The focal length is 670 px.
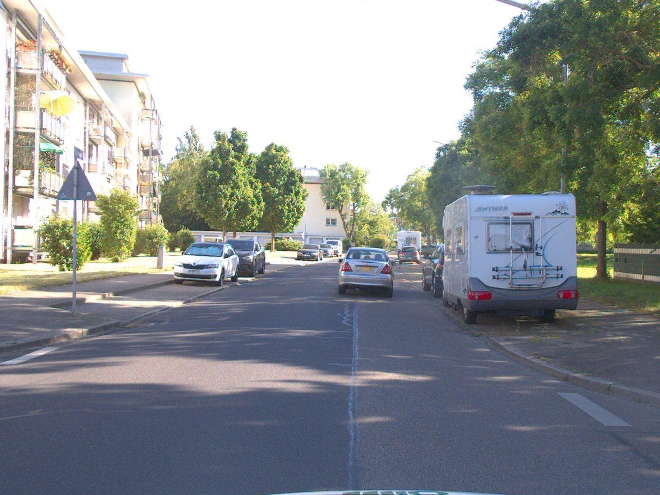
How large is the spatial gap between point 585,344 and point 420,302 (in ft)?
28.3

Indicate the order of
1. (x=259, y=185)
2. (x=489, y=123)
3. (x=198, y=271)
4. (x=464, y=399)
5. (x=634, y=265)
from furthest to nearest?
(x=259, y=185) > (x=634, y=265) > (x=489, y=123) > (x=198, y=271) > (x=464, y=399)

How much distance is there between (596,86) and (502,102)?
30.4ft

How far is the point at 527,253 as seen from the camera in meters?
13.2

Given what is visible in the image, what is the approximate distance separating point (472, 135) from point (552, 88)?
986 centimetres

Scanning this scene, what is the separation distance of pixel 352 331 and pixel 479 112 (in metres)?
16.5

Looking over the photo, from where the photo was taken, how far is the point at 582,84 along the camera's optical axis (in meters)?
14.2

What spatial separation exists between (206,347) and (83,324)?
12.9 feet

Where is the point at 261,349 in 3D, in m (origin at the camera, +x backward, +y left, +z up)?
(-9.50, 0.97, -1.38)

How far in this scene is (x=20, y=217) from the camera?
37021mm

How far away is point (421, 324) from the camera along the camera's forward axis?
13.6m

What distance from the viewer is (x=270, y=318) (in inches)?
531

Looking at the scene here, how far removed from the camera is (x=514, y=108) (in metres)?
24.1

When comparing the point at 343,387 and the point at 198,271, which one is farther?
the point at 198,271

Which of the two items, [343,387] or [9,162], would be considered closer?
[343,387]

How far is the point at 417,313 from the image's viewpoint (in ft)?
51.6

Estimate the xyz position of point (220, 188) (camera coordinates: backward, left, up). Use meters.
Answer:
(-51.40, 8.32, 4.29)

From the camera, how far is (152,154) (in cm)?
7997

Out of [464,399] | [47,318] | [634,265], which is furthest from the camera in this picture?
[634,265]

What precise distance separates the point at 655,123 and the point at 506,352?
7.28 meters

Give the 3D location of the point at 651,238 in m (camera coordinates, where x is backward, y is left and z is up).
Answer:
(-25.93, -12.76, 0.33)

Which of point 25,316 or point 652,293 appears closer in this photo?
point 25,316

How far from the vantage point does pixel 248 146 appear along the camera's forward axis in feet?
216
